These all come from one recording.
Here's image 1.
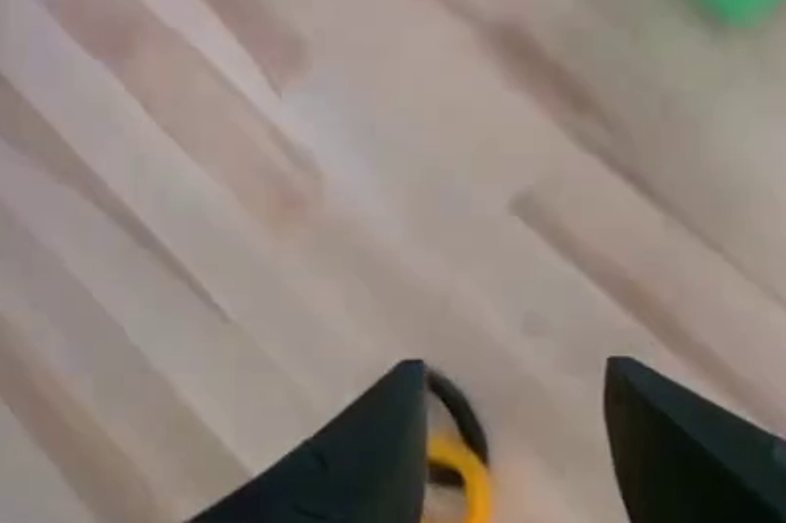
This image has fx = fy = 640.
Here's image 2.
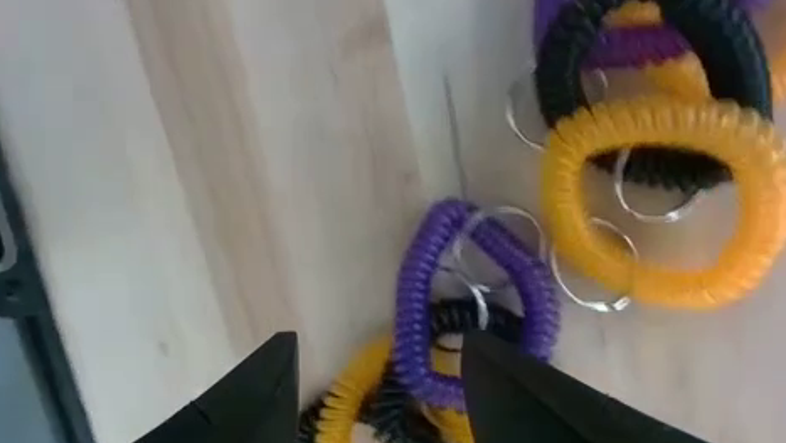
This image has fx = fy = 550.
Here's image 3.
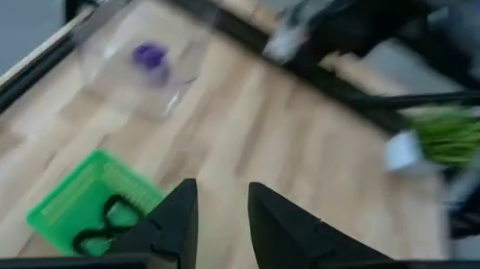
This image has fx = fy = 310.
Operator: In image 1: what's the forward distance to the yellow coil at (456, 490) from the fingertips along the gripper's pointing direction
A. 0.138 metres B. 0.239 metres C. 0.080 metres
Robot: A.
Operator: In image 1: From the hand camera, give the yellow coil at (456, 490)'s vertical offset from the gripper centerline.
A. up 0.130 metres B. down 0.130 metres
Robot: B.
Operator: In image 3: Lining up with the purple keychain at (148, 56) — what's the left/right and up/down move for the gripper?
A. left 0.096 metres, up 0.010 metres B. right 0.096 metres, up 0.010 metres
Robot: A.
